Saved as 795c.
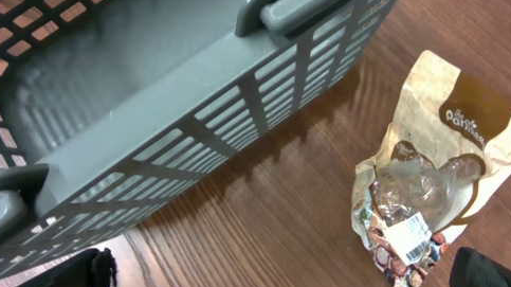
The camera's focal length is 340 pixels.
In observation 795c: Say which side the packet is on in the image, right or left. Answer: right
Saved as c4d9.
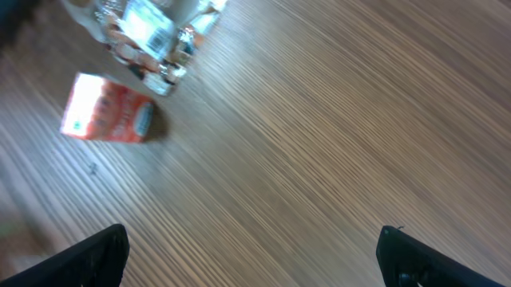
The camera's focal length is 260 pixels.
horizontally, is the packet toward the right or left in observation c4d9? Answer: left
